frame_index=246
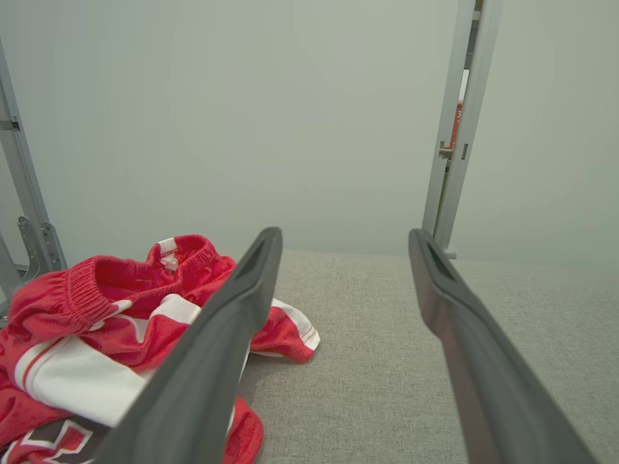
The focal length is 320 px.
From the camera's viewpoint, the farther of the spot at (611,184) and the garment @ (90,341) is the spot at (611,184).
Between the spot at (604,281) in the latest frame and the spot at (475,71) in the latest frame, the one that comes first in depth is the spot at (604,281) in the latest frame.
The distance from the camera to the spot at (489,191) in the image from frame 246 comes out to 701 mm.
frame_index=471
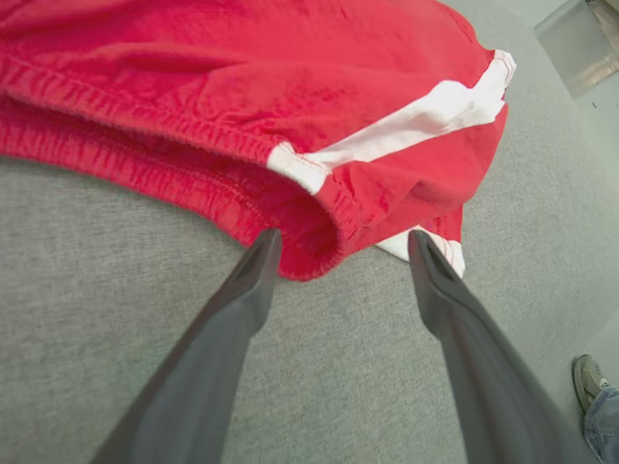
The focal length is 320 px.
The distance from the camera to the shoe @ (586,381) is 935 mm.
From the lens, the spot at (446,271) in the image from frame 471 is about 84 mm away.
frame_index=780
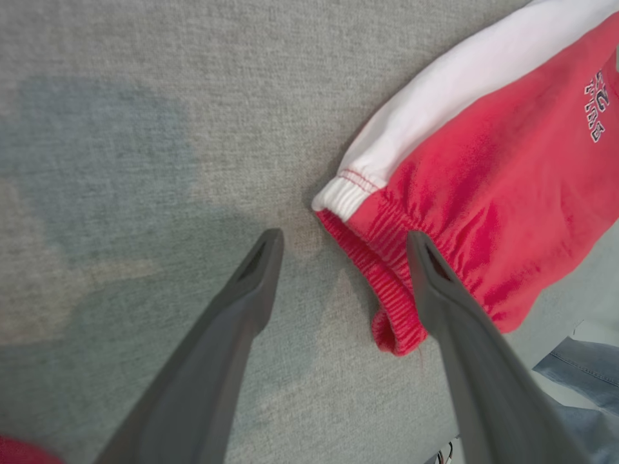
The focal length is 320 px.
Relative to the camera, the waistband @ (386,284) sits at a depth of 129 mm.
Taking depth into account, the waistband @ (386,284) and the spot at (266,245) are 59 mm apart.
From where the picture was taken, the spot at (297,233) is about 129 mm away.
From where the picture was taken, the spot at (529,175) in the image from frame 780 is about 168 mm away.
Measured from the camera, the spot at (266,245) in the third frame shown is 96 mm away.
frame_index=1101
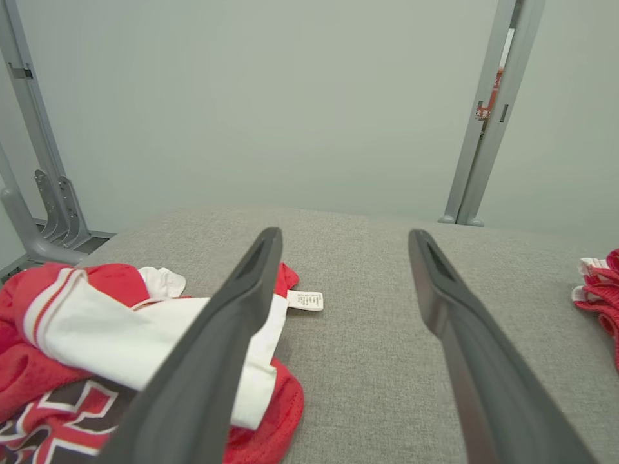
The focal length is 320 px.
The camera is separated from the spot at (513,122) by 609 mm.
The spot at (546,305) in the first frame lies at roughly 360 mm from the camera.
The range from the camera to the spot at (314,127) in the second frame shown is 141 mm.
